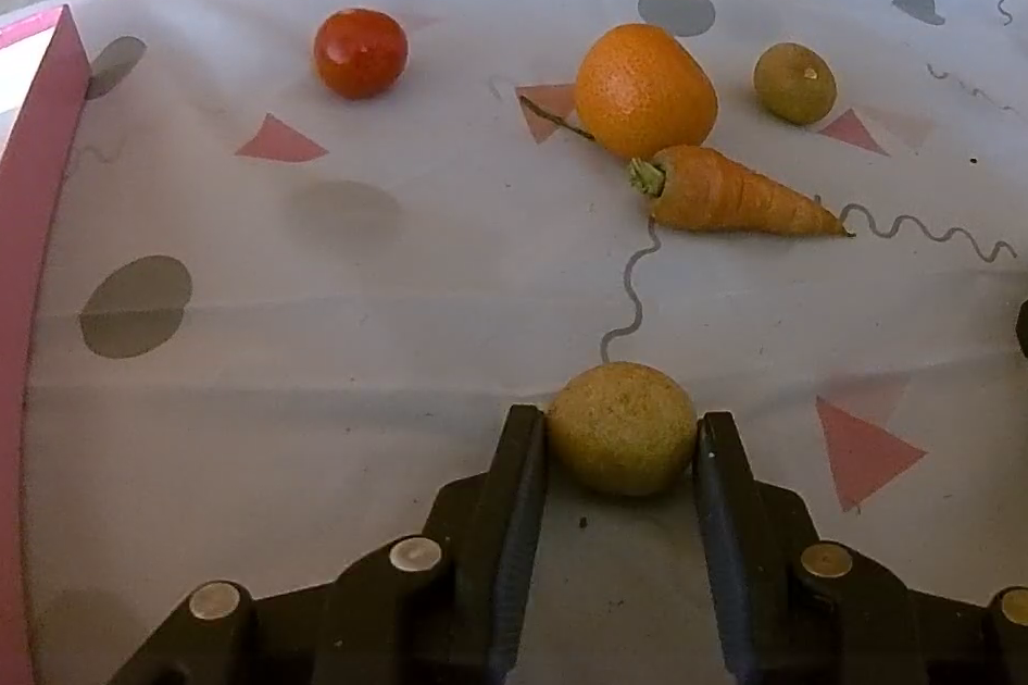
(1) quick one: does the small round tan fruit located at (x=622, y=440) move right or left to get to the glossy red tomato located at (x=360, y=51)?
(A) right
(B) left
Solution: (B) left
(2) So to get the dimpled orange located at (x=644, y=89) to the small round tan fruit located at (x=622, y=440), are we moving it closer to the camera or farther from the camera?
(A) farther
(B) closer
Solution: (B) closer
(3) Toward the glossy red tomato located at (x=360, y=51): must the dimpled orange located at (x=644, y=89) shift left or right in the frame?
(A) right
(B) left
Solution: (B) left
(4) Assess: is the dull green-brown kiwi narrow enough for a finger spread of 14 mm?
(A) Yes
(B) No
Solution: (B) No
(5) Measured against the glossy red tomato located at (x=360, y=51), does the dull green-brown kiwi sit left or right in the frame?
(A) right
(B) left
Solution: (A) right
(6) Which direction, right or left, gets the carrot over to the glossy red tomato located at (x=360, y=51)?
(A) left
(B) right
Solution: (A) left
(7) Is the small round tan fruit located at (x=622, y=440) less broad than 50 mm?
(A) Yes
(B) No
Solution: (A) Yes
(8) In terms of distance from the camera, is the small round tan fruit located at (x=622, y=440) closer or farther than the dull green-brown kiwi?
(A) closer
(B) farther
Solution: (A) closer
